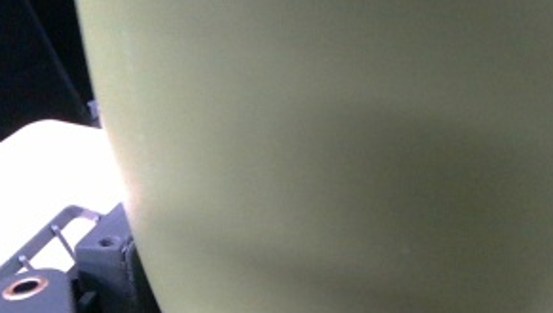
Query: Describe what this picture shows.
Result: A blurry, smooth olive-green surface fills most of the view, with dark grey mechanical parts at the lower left in front of a bright white area and a black background at the upper left.
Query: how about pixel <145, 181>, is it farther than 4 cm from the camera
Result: Yes.
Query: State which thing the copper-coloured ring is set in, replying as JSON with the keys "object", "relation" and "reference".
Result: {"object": "copper-coloured ring", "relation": "in", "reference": "dark grey mechanical part"}
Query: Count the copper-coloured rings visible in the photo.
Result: There is one copper-coloured ring.
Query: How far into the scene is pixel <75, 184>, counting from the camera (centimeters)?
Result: 40.4
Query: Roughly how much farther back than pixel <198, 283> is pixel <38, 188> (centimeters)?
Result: 34.5
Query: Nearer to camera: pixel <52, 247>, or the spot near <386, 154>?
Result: spot near <386, 154>
